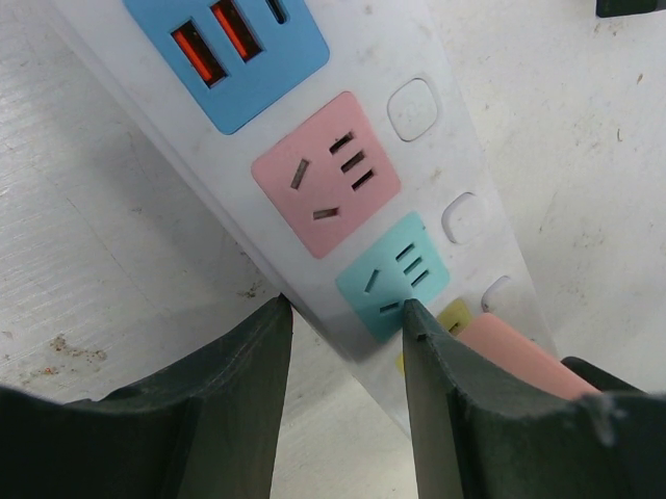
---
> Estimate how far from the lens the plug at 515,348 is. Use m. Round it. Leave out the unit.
0.13
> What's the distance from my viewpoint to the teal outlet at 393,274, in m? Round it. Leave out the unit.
0.14
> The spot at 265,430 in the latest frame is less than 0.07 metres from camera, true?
no
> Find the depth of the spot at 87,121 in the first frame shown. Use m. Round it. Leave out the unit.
0.12
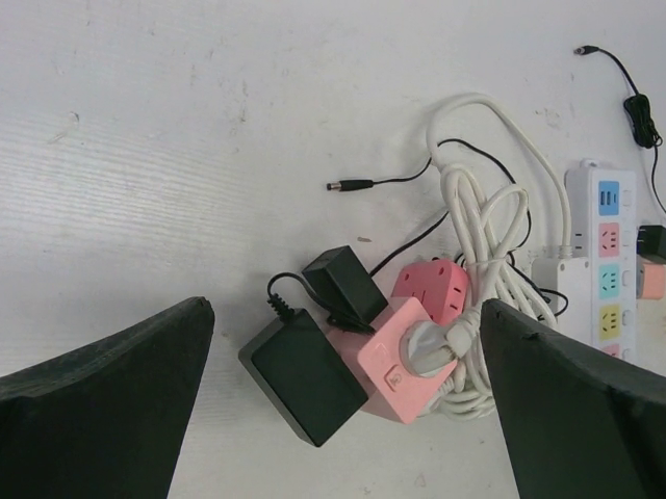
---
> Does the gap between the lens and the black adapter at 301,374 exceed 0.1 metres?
yes
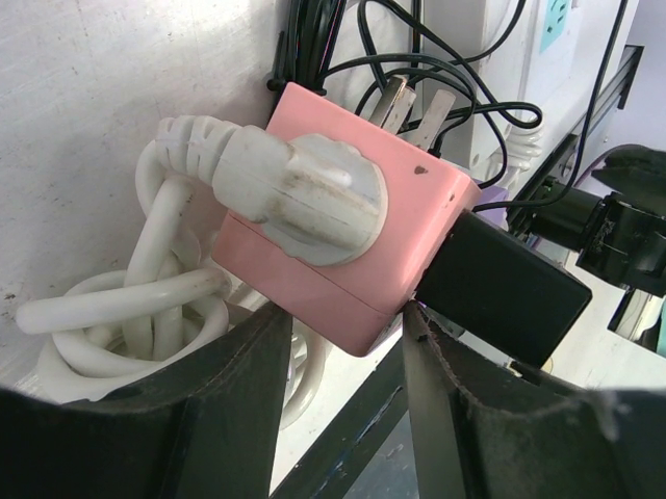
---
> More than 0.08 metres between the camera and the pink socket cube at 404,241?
yes
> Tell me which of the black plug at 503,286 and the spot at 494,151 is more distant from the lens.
spot at 494,151
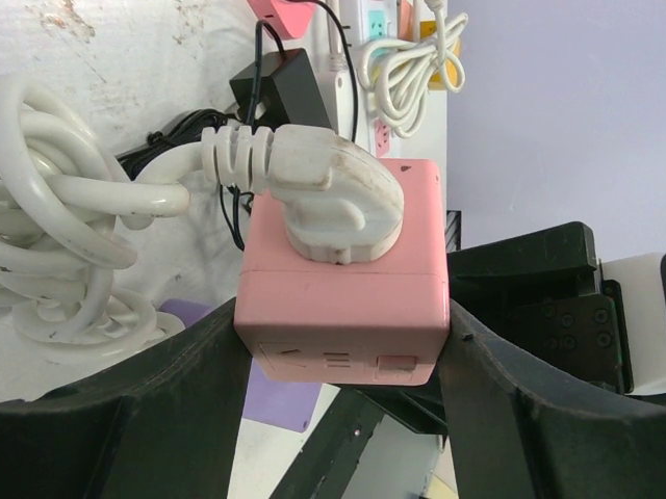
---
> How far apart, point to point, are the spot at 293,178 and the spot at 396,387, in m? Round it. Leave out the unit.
0.12
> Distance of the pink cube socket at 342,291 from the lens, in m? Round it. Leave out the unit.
0.12
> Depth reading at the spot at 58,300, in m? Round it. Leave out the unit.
0.13
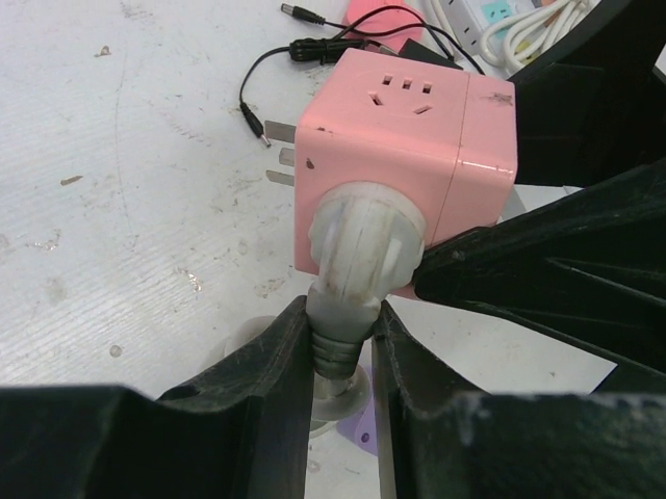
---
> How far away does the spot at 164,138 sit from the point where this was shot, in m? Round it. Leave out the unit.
0.31
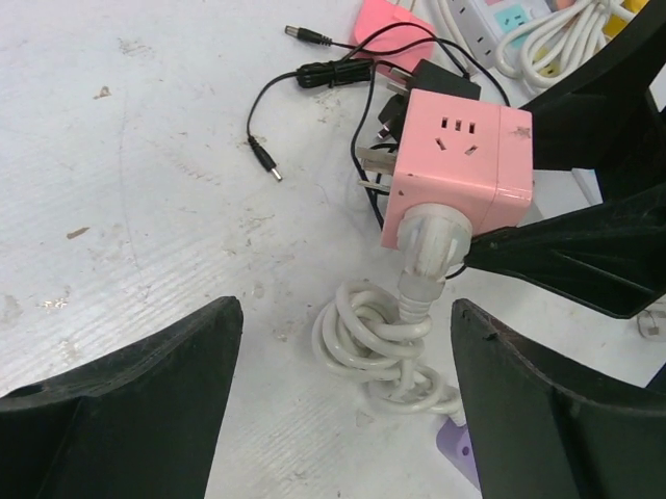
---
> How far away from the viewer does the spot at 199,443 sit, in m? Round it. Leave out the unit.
0.11
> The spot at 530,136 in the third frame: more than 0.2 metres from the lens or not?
yes
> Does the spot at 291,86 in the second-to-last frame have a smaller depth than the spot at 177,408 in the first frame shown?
no
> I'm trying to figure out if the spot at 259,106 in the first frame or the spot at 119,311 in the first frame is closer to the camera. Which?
spot at 259,106 in the first frame
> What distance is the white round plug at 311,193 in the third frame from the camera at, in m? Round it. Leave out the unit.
0.10
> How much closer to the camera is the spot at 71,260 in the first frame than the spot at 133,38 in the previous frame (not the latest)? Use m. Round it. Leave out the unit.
0.19
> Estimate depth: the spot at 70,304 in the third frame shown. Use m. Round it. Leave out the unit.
0.11
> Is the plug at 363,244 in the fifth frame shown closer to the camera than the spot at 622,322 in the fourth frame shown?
yes
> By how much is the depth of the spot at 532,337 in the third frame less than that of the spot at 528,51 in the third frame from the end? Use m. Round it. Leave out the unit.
0.54
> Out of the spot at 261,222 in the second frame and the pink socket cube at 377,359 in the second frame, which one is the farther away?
spot at 261,222 in the second frame
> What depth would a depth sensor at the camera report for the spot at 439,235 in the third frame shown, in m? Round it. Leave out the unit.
0.12
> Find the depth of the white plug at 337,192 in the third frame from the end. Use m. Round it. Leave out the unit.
0.11
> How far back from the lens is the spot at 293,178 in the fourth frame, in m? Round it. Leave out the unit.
0.10
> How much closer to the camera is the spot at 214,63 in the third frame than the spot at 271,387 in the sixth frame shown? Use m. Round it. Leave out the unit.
0.16
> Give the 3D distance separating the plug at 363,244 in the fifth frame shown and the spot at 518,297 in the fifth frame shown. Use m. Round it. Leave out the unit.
0.05
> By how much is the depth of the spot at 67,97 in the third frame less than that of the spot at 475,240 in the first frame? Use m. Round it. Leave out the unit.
0.04
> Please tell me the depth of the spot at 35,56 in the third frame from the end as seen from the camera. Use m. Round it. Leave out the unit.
0.18
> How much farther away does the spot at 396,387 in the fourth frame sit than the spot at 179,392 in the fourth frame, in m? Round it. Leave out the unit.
0.10
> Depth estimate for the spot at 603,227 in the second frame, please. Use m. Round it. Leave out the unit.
0.43
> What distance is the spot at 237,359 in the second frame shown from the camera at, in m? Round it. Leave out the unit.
0.31
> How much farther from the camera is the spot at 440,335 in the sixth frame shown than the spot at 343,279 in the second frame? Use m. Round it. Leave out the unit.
0.06
